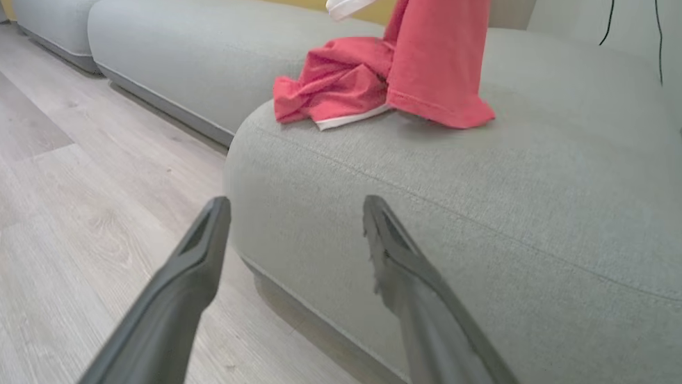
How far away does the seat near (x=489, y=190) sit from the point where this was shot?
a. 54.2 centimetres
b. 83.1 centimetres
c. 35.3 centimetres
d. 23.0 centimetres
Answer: c
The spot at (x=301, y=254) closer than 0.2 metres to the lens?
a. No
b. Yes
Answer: a
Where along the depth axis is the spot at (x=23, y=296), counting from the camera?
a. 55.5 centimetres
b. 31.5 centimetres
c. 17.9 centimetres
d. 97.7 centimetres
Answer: a
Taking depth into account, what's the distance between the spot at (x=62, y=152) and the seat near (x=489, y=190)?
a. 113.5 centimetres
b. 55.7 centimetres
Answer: a
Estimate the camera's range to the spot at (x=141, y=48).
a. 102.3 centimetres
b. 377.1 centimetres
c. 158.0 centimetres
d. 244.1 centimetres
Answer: a
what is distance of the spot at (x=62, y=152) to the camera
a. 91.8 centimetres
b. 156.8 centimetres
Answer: a
